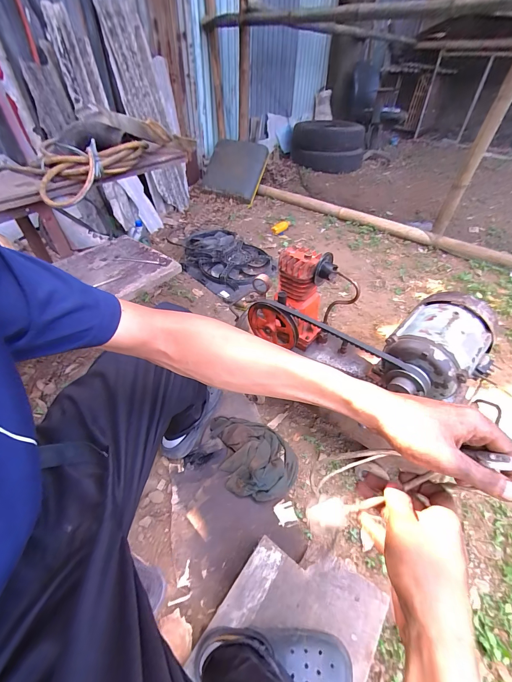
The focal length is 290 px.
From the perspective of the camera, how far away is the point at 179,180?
197.3 cm

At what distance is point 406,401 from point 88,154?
2.948ft

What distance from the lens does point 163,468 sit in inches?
34.55

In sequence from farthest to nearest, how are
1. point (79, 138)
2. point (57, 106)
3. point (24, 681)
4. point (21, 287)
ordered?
1. point (57, 106)
2. point (79, 138)
3. point (24, 681)
4. point (21, 287)

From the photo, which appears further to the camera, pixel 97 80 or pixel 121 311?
pixel 97 80

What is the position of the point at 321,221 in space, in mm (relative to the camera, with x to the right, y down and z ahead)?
(487, -891, 2175)

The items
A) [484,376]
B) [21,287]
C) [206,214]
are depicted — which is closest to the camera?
[21,287]

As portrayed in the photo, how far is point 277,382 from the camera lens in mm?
304

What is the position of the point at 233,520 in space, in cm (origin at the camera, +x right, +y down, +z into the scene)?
(-6.1, 47.8, 77.6)

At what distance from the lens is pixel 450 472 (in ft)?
0.80

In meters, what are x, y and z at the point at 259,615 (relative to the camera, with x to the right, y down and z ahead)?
(0.008, 0.577, 0.613)

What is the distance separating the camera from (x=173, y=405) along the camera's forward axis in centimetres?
52.9

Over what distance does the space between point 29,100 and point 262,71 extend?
59.67 inches

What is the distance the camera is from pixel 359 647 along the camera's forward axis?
0.56 m

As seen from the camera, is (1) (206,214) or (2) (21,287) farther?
(1) (206,214)

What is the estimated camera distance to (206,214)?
6.887 feet

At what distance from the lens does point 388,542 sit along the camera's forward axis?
0.769 feet

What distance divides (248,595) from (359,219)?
2.13m

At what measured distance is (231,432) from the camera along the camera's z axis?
3.054ft

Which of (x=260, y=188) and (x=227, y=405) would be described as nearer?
(x=227, y=405)

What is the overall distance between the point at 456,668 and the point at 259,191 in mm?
2572

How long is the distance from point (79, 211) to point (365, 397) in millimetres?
1849

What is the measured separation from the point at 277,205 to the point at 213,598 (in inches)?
93.23
